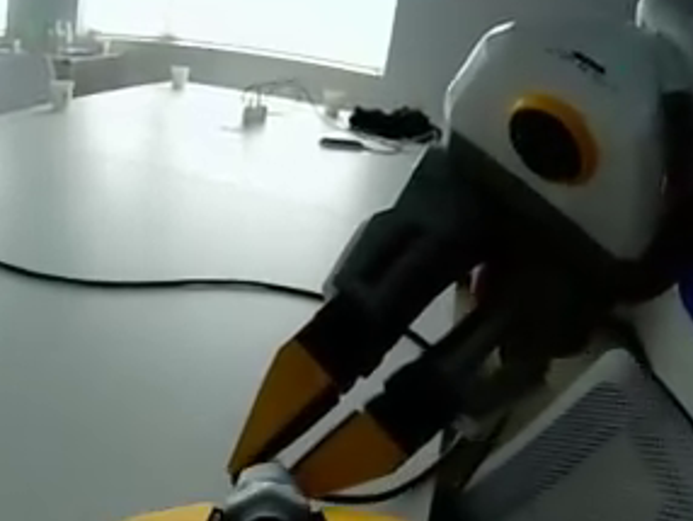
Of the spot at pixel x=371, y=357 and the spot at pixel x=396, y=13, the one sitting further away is the spot at pixel x=396, y=13.
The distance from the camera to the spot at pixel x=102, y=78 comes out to 244.5cm.
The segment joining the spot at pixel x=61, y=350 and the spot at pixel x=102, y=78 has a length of 254.9cm.
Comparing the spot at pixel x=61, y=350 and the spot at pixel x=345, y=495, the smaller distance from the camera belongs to the spot at pixel x=345, y=495.
